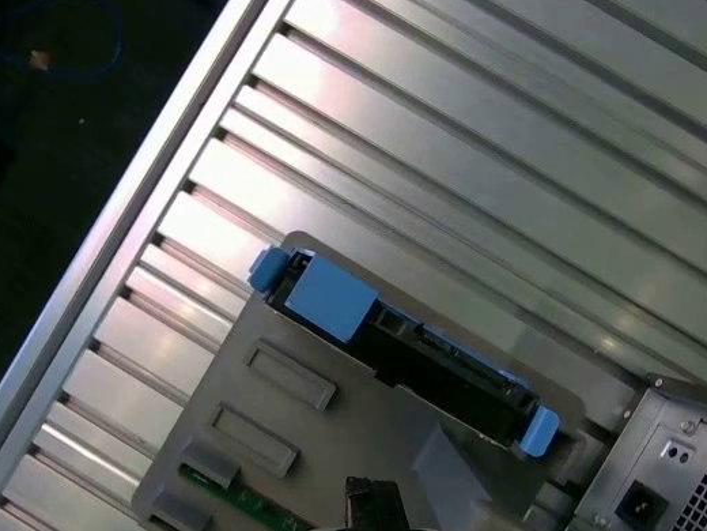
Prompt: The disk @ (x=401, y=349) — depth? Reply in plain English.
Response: It's about 18.6 cm away.

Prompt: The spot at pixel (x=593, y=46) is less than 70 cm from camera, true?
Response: yep

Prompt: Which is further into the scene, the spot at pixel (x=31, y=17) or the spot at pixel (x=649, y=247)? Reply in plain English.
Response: The spot at pixel (x=31, y=17) is the farther one.

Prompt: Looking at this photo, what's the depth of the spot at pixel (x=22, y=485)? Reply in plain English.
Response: Roughly 33.3 cm from the viewpoint.

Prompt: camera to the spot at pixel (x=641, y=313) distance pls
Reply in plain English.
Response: 34.3 cm or so.

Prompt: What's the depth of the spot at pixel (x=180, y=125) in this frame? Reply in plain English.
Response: About 34.6 cm.

